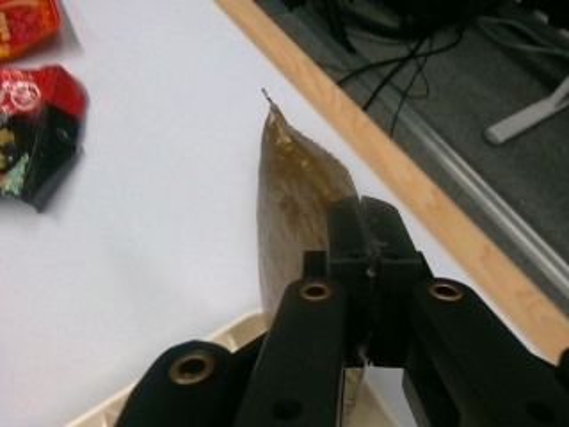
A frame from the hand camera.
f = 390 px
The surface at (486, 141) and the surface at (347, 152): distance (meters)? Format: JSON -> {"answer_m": 1.119}
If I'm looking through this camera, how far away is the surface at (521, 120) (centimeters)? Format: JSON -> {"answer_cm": 130.9}
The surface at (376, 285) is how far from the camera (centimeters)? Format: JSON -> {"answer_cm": 8.0}
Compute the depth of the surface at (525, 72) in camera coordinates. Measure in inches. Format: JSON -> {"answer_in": 59.1}
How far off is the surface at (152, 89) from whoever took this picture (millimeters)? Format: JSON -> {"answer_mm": 418}
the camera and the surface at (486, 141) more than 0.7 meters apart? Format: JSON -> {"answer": true}
